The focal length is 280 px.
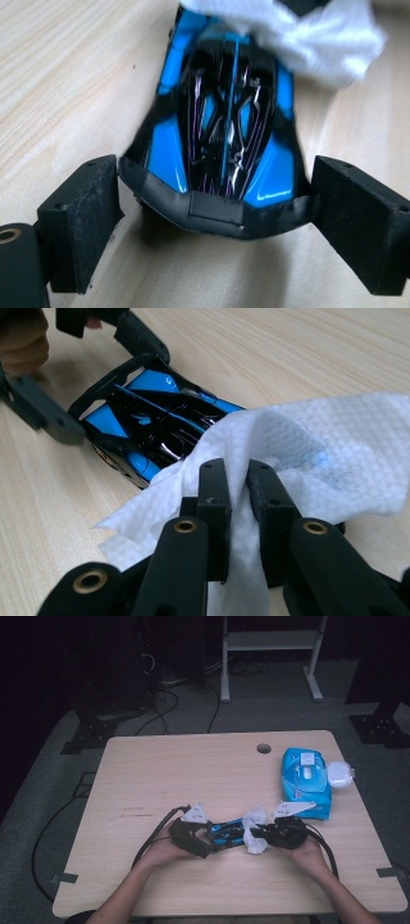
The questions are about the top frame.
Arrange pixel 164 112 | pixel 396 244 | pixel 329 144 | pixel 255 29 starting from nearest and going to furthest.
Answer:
pixel 396 244 → pixel 164 112 → pixel 255 29 → pixel 329 144

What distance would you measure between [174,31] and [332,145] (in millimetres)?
98

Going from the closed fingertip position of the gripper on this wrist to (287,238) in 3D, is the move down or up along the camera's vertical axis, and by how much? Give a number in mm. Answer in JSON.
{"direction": "down", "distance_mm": 28}

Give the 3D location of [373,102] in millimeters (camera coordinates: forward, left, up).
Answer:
(169, -99, 31)

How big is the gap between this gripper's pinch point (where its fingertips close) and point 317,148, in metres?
0.064

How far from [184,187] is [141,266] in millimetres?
48

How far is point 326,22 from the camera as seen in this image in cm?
12.8

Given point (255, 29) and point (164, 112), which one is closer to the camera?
point (164, 112)

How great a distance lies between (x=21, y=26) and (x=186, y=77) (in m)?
0.135

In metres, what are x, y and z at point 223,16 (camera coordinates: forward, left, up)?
(0.118, -0.008, 0.059)

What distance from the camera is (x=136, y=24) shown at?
0.180 meters

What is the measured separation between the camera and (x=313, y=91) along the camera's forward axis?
0.549 feet

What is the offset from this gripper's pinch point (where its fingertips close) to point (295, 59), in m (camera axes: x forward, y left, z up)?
(0.009, -0.036, 0.048)

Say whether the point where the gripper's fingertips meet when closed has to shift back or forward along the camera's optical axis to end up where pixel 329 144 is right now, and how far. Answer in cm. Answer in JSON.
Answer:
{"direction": "forward", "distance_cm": 3.5}

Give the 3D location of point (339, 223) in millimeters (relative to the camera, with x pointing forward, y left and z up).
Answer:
(77, -37, -19)

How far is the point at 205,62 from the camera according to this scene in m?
0.104

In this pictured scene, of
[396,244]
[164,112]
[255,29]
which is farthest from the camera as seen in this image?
[255,29]

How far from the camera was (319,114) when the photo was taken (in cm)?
15.8

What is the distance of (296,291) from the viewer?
4.28 inches

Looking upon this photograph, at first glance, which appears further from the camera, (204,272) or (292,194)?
(204,272)

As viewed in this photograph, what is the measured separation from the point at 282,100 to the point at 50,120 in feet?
0.357

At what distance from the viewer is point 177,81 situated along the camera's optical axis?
0.339ft

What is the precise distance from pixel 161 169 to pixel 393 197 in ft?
0.191

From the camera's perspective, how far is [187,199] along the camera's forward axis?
0.074 meters

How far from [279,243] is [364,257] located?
50 mm

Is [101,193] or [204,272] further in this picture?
[204,272]

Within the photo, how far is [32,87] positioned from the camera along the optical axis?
14.2 cm
